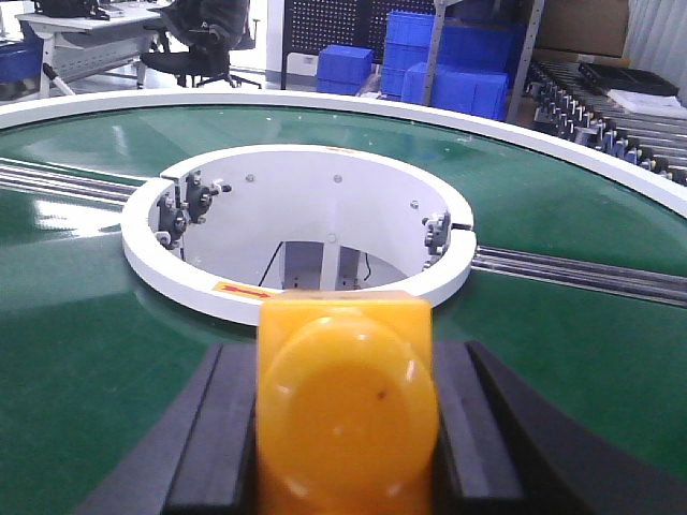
- Say whether the spot at pixel (185, 235) is located less than 60cm from the camera that shot this.
- no
- Depth check: which is nearer the camera, the spot at pixel (430, 103) or the spot at pixel (359, 186)? Tell me briefly.
- Should be the spot at pixel (359, 186).
- Work out how far the spot at pixel (380, 411) is from the camera's viewpoint. Tell me briefly.
- Roughly 8.7cm.
- What distance is the spot at pixel (33, 150) from the camera at? Tell me briefly.
- That's 113.1cm.
- Distance of the spot at pixel (530, 246) from the lens? Tell me briefly.
- Roughly 94.9cm from the viewpoint.
- Find out if the spot at pixel (649, 190) is farther than 200cm from the camera
- no
- What distance separates the spot at pixel (430, 103) from the spot at pixel (530, 246)? Tell me briefly.
- It's about 165.5cm.
